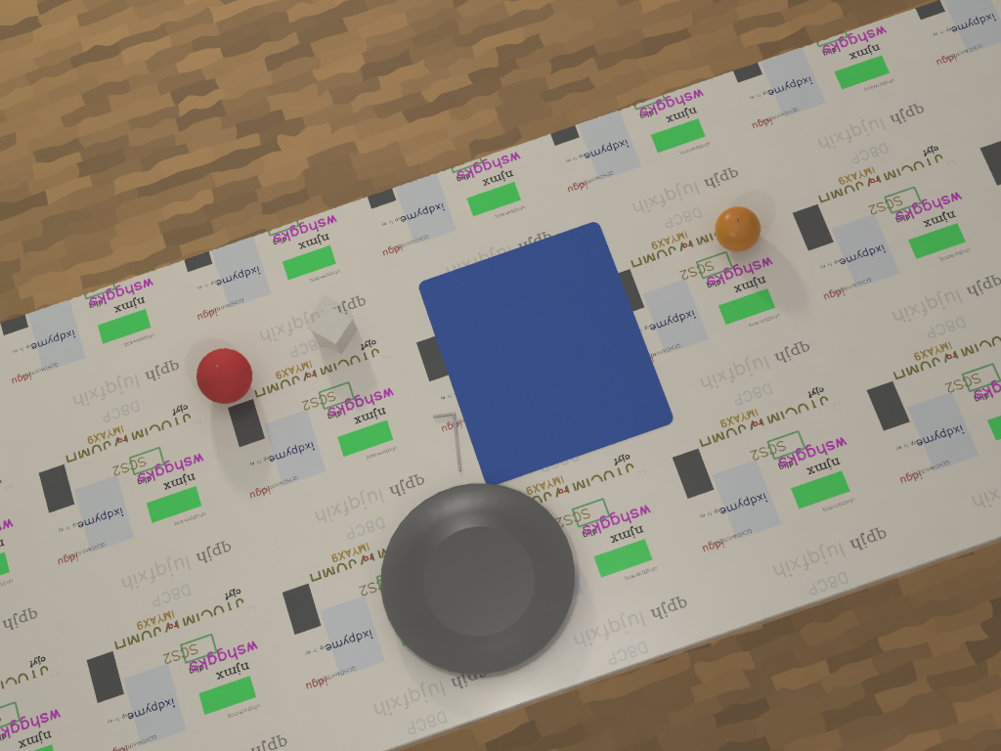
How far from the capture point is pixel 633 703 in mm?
3509

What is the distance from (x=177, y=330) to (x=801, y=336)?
2.943 ft

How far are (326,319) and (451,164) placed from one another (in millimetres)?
1139

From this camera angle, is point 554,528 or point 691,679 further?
point 691,679

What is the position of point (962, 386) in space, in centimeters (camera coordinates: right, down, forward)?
(63.7, 1.6, 272.5)

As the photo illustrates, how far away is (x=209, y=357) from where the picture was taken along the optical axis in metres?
2.781

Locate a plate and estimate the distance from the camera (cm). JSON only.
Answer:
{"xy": [477, 579], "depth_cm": 270.3}

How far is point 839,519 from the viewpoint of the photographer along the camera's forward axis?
2.683 m

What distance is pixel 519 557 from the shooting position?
270.7 cm

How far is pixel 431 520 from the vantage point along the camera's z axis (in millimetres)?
2726

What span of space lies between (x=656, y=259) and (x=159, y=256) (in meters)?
1.383

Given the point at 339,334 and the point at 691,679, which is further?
the point at 691,679

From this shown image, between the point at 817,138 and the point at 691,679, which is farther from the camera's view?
the point at 691,679

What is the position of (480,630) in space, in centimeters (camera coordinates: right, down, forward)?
(-2.7, 34.5, 268.0)

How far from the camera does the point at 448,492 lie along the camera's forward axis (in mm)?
2727

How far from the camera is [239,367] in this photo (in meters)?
2.775

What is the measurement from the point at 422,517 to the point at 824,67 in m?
0.890

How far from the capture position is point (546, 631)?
2.654 m
